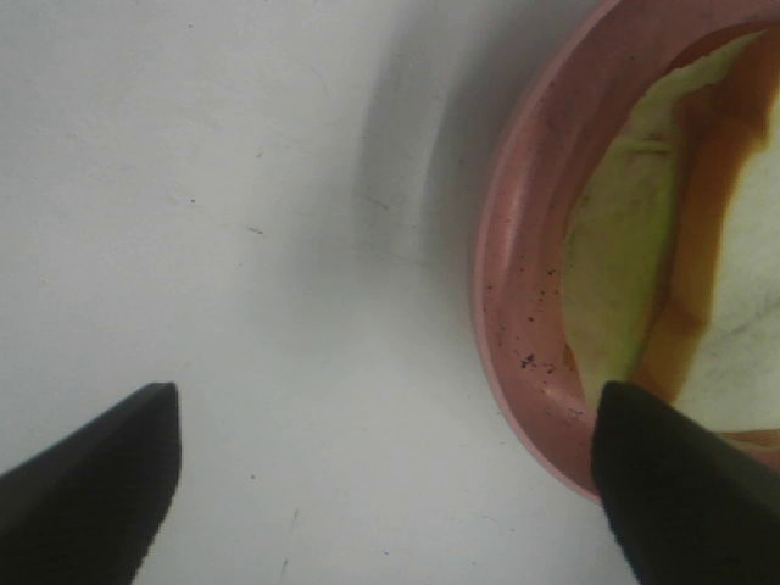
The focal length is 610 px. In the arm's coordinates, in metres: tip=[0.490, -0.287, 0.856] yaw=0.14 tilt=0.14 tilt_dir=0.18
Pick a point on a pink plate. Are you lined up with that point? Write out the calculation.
Pink plate: pixel (558, 133)
Going straight down, the gripper lands at: (341, 253)
Error right in the picture: about 0.075 m
Error up in the picture: about 0.043 m
Picture right, in the arm's axes = (cos(yaw), sin(yaw)) = (cos(0.14), sin(0.14)) = (0.990, 0.140)
Picture up, in the arm's axes = (-sin(yaw), cos(yaw)) = (-0.140, 0.990)
Move = error right * picture right + error up * picture up = 0.075 * (0.990, 0.140) + 0.043 * (-0.140, 0.990) = (0.068, 0.053) m
Goal = tip + move = (0.490, -0.287) + (0.068, 0.053) = (0.558, -0.234) m
Distance to move = sqrt(0.068^2 + 0.053^2) = 0.086 m
Lined up (within 0.02 m)? 0.086 >= 0.02, so no
